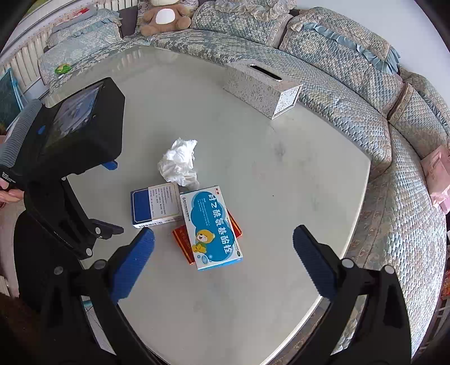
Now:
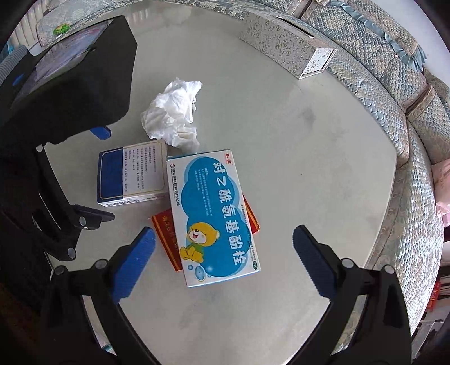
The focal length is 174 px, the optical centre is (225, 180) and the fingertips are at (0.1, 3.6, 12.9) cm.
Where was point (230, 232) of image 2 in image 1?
[221, 233]
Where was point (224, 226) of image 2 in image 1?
[217, 231]
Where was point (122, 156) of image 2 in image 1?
[148, 194]
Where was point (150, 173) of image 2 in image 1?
[169, 204]
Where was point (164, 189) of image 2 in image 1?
[179, 213]
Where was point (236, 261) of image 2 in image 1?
[226, 251]
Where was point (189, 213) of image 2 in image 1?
[196, 225]
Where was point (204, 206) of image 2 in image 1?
[205, 220]
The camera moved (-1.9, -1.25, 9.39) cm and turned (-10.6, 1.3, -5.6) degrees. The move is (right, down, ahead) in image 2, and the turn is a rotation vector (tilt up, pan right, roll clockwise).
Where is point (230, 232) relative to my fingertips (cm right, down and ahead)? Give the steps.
Match in image 1: (221, 233)
Lens distortion: small
With the camera's turn undone = (221, 233) rotated by (10.6, -1.3, 5.6) degrees = (214, 199)
Parallax in y = 199 - 232 = -33 px
Pixels from centre = 199 - 180 = 19 px
Depth = (focal length * move down - pixels from centre * move ahead) / parallax = (174 * (-1.25) - 19 * 9.39) / (-33) = (-217.5 - 178.41) / (-33) = -395.91 / (-33) = 12.0 cm
Right of the camera = (x - centre x) * depth / focal length = (230 - 225) * 12.0 / 174 = 0.3 cm
Down from the camera = (y - centre y) * depth / focal length = (232 - 180) * 12.0 / 174 = 3.6 cm
Offset = (right, down, depth) - fingertips = (0.3, 3.6, 12.0) - (0.1, 3.6, 12.9) = (0.2, 0.0, -0.9) cm
Between the fingers? yes
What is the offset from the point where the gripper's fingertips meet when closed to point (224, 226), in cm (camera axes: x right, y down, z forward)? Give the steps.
Match in image 1: (217, 231)
Lens distortion: small
With the camera's turn undone = (217, 231) rotated by (10.6, -1.3, 5.6) degrees = (210, 196)
Parallax in y = 196 - 226 = -30 px
Pixels from centre = 196 - 180 = 16 px
Depth = (focal length * move down - pixels from centre * move ahead) / parallax = (174 * (-1.25) - 16 * 9.39) / (-30) = (-217.5 - 150.24) / (-30) = -367.74 / (-30) = 12.3 cm
Right of the camera: about -0.1 cm
Down from the camera: about 3.4 cm
Offset = (right, down, depth) - fingertips = (-0.1, 3.4, 12.3) - (0.1, 3.6, 12.9) = (-0.2, -0.2, -0.6) cm
Between the fingers? yes
